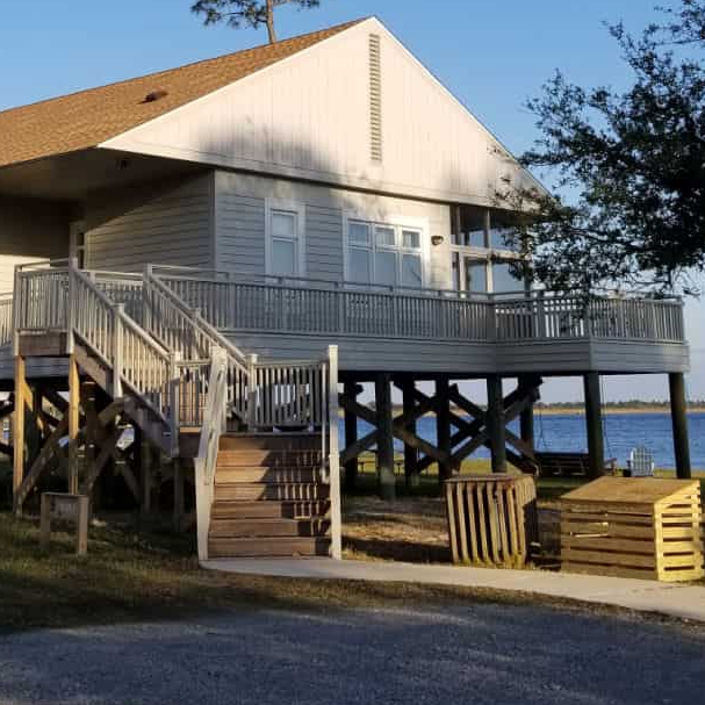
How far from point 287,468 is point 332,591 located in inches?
138

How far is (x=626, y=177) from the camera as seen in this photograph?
16.2 m

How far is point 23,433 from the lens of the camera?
20.3 m

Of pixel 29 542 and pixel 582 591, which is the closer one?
pixel 582 591

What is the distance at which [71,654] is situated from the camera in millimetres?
9879

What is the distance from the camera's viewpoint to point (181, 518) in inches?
705

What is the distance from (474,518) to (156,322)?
538 cm

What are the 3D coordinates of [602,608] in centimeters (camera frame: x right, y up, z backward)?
(224, -230, -1210)

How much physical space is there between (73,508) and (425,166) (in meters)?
12.4

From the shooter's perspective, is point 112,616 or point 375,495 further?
point 375,495

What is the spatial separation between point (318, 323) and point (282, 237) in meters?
2.24

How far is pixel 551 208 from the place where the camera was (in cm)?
1756

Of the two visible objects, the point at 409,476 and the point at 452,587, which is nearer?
the point at 452,587

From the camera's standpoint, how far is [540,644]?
10.3 m

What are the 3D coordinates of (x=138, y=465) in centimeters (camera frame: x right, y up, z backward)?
(-331, -174, -2017)

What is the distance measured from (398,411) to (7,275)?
371 inches

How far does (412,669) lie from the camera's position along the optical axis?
9235 millimetres

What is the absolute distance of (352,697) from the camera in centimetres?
836

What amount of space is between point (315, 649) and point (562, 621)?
2472 millimetres

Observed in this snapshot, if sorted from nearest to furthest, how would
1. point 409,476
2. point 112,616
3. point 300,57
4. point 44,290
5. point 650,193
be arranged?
point 112,616, point 650,193, point 44,290, point 300,57, point 409,476

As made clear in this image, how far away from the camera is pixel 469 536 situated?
1556 centimetres

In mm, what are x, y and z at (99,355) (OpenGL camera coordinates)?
(-3533, -48, -18138)

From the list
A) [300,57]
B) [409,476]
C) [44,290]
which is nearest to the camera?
[44,290]
